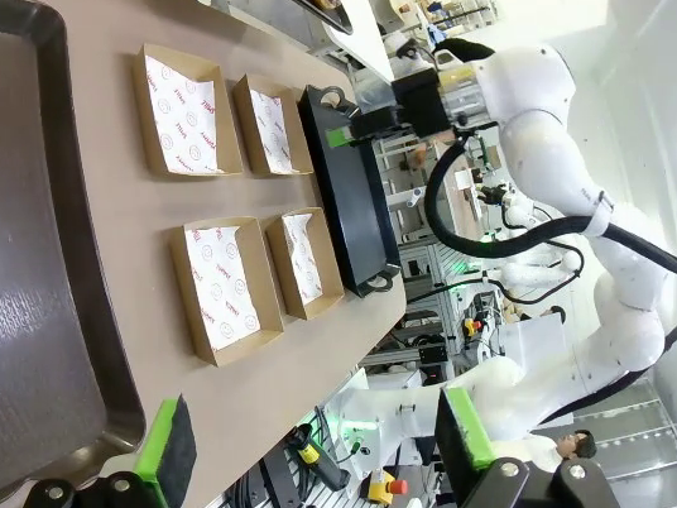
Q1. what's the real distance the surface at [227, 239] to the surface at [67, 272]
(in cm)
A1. 22.4 centimetres

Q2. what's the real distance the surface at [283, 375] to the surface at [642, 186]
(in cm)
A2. 400.4 centimetres

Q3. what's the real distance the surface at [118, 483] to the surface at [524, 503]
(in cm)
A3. 9.2 centimetres

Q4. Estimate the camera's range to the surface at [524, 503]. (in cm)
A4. 8.2 centimetres

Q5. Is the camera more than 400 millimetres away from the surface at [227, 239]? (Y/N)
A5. Y

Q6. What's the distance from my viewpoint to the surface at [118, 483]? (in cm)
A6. 9.0 centimetres

